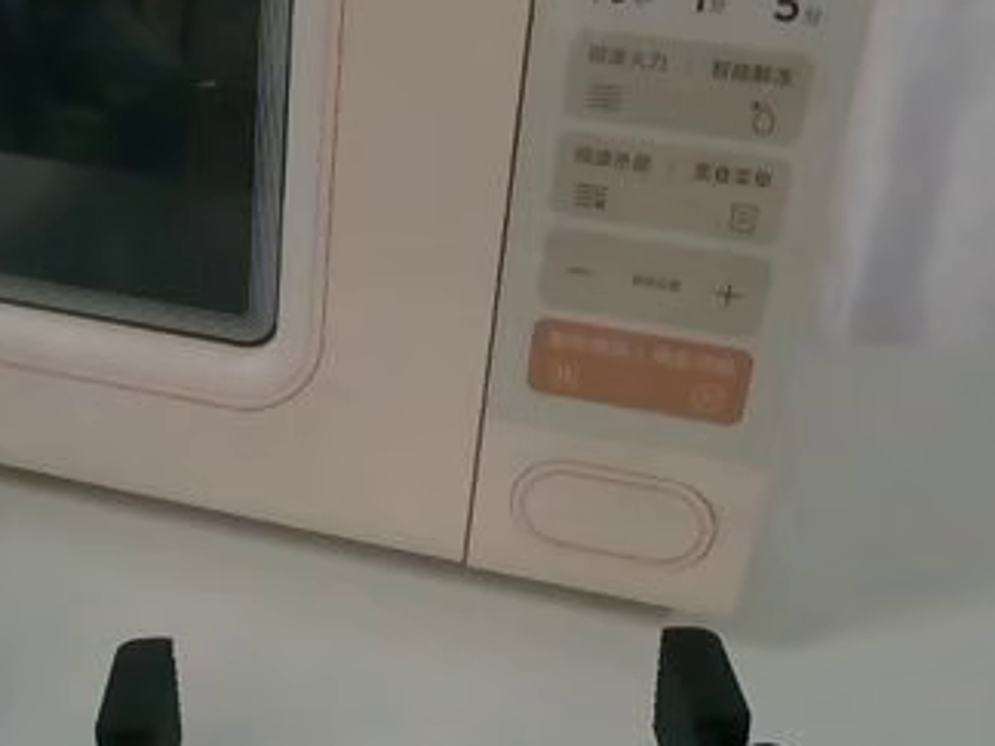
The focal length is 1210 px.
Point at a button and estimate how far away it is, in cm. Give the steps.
Pixel: (646, 520)
Endpoints: (513, 497), (713, 530)
Size in the image = sqrt((713 - 513)^2 + (530 - 497)^2) = 203 px
True size ≈ 5.7 cm
Depth = focal length * true size / size in the image = 1210 * 5.7 / 203 = 34.0 cm
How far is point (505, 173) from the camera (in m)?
0.32
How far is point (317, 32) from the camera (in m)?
0.32
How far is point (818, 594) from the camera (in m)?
0.39
